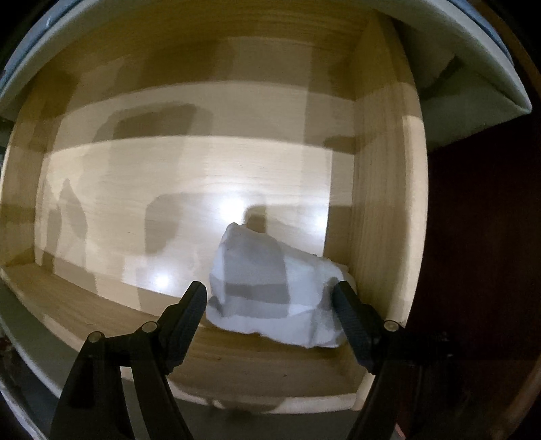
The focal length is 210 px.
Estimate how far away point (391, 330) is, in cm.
6.3
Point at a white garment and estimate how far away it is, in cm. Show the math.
Location: (270, 291)
Endpoints: (210, 271), (330, 300)
Span in the image = sqrt((330 - 210)^2 + (300 - 271)^2) = 123 px
Real span ≈ 6.1 cm
Depth = focal length * real span / span in the image = 210 * 6.1 / 123 = 10.4 cm
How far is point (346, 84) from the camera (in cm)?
12.4
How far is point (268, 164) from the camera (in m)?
0.128
